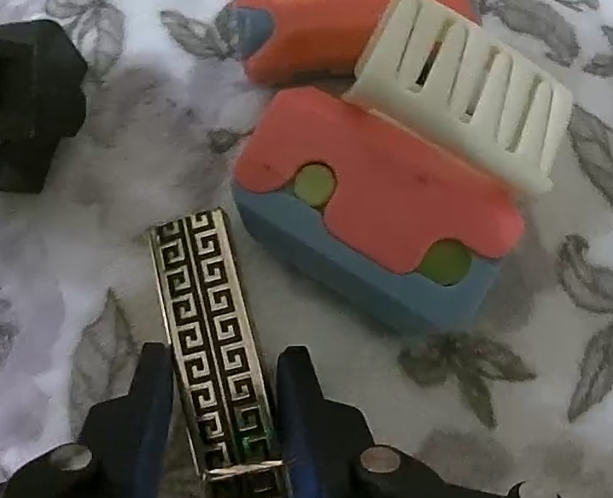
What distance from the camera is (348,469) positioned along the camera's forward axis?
83 mm

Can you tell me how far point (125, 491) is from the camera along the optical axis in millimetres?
73

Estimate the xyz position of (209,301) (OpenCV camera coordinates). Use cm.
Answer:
(-2.3, 1.3, 12.6)

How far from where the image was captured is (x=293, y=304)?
0.456ft

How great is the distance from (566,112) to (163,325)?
4.63 inches

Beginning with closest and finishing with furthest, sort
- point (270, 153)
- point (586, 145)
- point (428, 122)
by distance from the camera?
point (428, 122), point (270, 153), point (586, 145)

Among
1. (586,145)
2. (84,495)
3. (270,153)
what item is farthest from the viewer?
(586,145)

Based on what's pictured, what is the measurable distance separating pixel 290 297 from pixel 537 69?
0.09 meters

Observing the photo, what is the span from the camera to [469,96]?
10.9 cm

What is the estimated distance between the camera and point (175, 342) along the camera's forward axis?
12.3cm

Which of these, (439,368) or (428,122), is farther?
(439,368)

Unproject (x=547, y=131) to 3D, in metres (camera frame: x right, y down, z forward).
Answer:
(0.057, -0.026, 0.112)

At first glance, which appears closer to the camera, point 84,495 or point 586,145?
point 84,495

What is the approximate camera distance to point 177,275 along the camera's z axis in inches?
5.08

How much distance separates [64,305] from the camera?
0.458 feet

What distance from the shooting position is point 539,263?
0.14 metres

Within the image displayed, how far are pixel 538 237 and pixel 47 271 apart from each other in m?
0.14

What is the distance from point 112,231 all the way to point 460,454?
0.380ft

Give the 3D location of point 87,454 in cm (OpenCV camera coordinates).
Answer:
(-3.5, 3.4, 7.6)

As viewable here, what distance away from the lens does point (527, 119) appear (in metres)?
0.11

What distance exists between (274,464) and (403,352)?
0.145 feet

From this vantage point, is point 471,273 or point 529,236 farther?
point 529,236

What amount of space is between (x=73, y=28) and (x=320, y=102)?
0.12 meters
